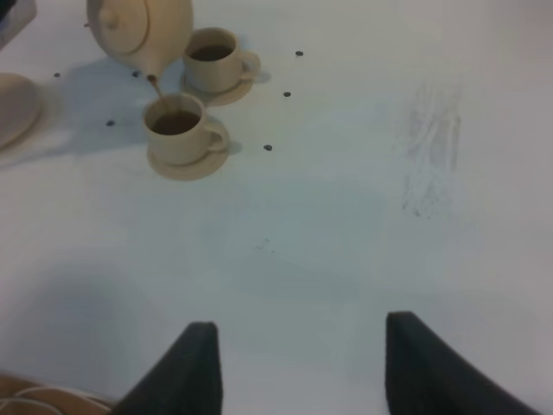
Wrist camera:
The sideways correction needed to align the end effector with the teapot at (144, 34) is 10 centimeters to the left.
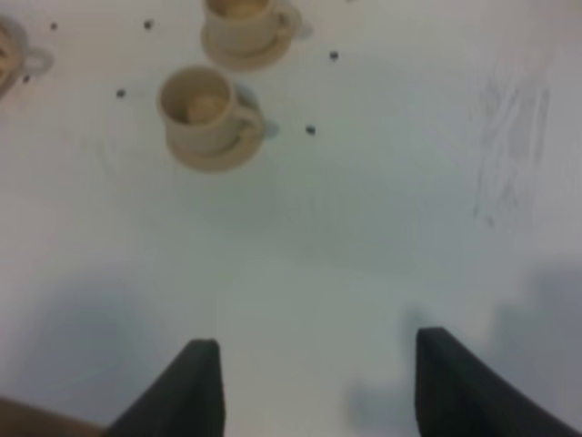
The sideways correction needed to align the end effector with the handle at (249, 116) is 3 centimeters to the left.
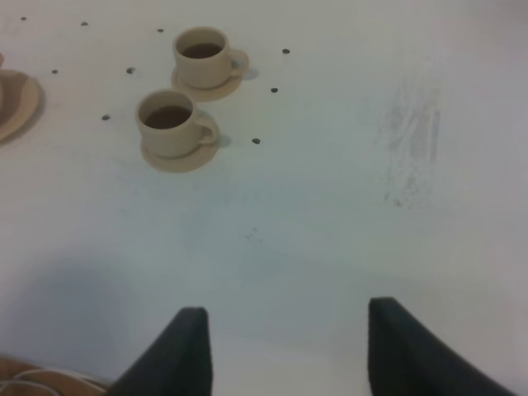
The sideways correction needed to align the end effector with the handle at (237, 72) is 3 centimeters to the left.
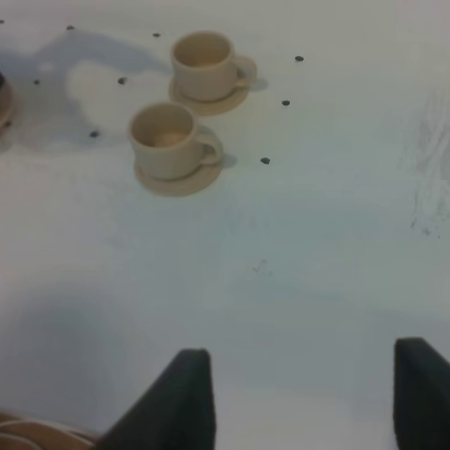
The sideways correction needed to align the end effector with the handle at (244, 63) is 3 centimeters to the left.
